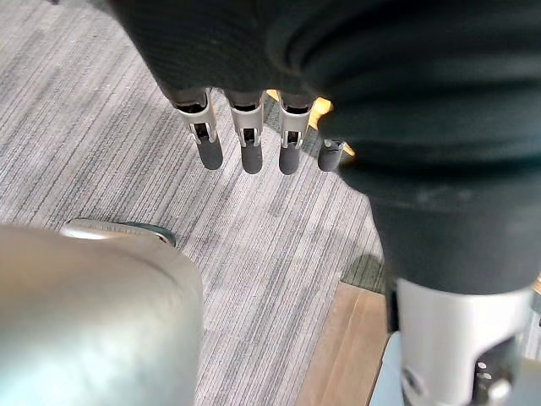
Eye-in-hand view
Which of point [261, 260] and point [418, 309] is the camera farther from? Point [261, 260].
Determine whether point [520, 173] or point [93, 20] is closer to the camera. Point [520, 173].
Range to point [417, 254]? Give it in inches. 2.5 in.
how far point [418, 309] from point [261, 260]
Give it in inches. 20.1 in.
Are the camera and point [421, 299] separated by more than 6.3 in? No.
